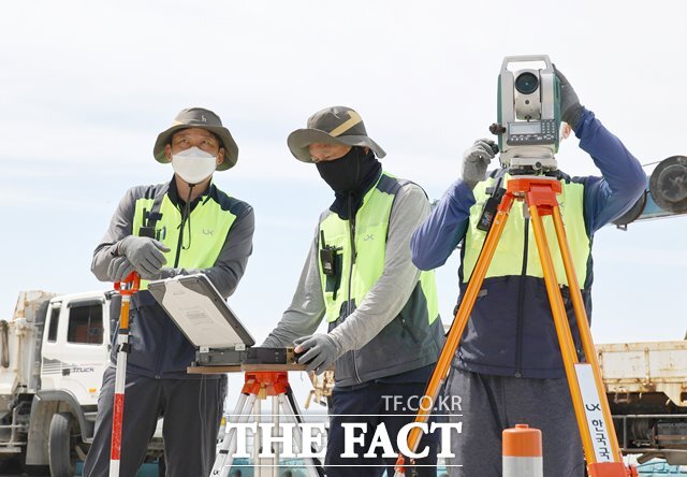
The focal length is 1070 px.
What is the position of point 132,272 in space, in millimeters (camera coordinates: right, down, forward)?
(-914, 147, 4645)

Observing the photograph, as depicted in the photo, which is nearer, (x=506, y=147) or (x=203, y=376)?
(x=506, y=147)

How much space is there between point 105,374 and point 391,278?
1445 mm

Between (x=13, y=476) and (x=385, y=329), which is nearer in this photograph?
(x=385, y=329)

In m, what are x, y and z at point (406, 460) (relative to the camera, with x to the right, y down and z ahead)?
(0.22, 0.79, 3.82)

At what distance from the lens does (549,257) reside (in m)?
3.30

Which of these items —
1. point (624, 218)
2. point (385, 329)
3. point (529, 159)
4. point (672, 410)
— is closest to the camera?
point (529, 159)

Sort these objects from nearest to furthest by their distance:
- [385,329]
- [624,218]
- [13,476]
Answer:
1. [385,329]
2. [624,218]
3. [13,476]

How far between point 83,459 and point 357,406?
1172cm

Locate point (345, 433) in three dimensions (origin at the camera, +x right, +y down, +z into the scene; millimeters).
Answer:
(7, 791, 4352)

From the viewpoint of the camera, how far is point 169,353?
15.5 ft

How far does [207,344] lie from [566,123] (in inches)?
65.6

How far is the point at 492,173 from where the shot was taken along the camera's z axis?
3.86 meters

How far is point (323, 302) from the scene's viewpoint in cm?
475

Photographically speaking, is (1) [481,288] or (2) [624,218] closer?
(1) [481,288]

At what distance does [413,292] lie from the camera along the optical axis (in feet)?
14.6

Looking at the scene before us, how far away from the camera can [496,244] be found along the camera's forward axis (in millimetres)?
3436

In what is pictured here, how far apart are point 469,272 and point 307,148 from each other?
1228 millimetres

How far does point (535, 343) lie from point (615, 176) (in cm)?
62

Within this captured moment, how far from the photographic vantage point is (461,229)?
12.5 feet

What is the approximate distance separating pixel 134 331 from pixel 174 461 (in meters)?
0.60

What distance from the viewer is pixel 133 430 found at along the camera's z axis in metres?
4.68

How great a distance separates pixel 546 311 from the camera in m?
3.63
